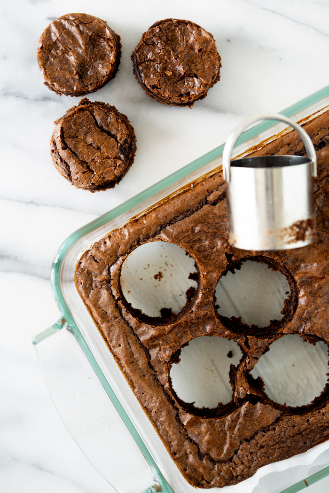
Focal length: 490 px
Where along the depth axis is the dark chocolate brownie near (x=92, y=146), counting from the camera (mm)?
Answer: 346
width of the stainless steel cutter handle near (x=260, y=119) (mm)?
Answer: 47
distance camera the stainless steel cutter handle near (x=260, y=119)
Measure in mm.
Answer: 275
How wide do my fingers need to spread to hold the dark chocolate brownie near (x=92, y=146) (mm)?
Answer: 60
